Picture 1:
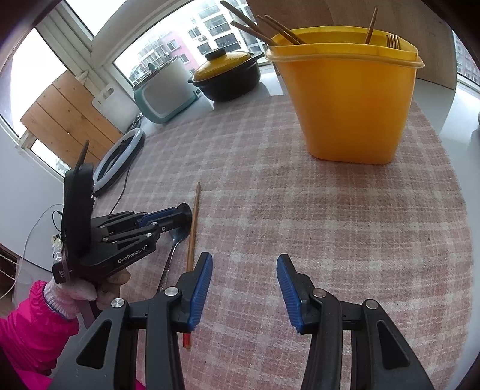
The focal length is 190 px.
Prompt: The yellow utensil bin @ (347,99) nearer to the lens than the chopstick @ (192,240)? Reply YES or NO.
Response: YES.

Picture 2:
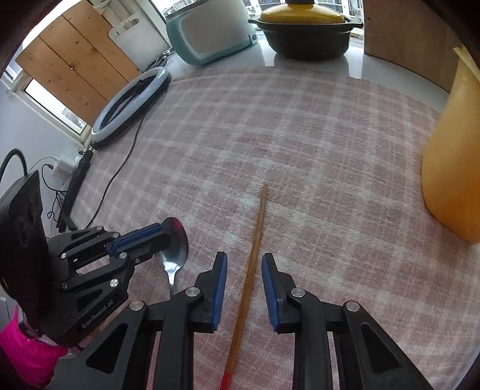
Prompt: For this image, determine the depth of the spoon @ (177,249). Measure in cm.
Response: Approx. 16.7 cm.

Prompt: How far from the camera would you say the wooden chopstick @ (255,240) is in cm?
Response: Approx. 15.1 cm.

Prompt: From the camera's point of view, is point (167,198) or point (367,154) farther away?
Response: Point (167,198).

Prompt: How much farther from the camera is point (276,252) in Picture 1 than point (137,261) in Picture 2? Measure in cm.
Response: 4.7 cm.

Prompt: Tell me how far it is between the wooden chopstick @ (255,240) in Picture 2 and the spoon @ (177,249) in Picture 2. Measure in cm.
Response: Approx. 7.6 cm.

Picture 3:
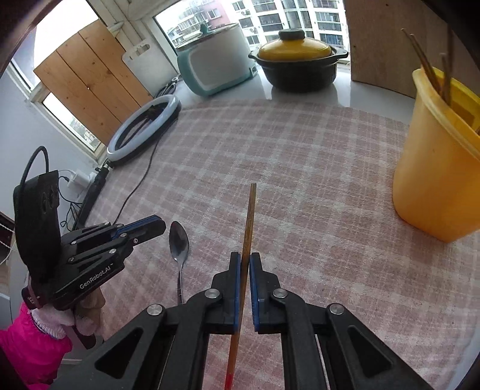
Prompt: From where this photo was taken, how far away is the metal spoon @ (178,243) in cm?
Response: Approx. 22.3 cm.

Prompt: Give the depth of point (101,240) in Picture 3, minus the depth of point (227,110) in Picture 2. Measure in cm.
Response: -6.1 cm.

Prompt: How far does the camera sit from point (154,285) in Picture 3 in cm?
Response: Approx. 21.3 cm.

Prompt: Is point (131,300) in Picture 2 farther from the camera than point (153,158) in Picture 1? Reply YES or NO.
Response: NO.

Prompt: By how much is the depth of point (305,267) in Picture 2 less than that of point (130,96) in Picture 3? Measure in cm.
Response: 31.5 cm.

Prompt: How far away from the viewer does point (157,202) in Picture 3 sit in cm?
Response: Approx. 27.7 cm.

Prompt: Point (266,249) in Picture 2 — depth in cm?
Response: Approx. 14.8 cm.

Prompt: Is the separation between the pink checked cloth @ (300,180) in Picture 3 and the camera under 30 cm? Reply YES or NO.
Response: YES.

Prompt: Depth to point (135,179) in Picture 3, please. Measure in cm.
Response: Approx. 33.2 cm.

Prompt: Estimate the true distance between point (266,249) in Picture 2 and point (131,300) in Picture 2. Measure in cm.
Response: Approx. 17.2 cm.

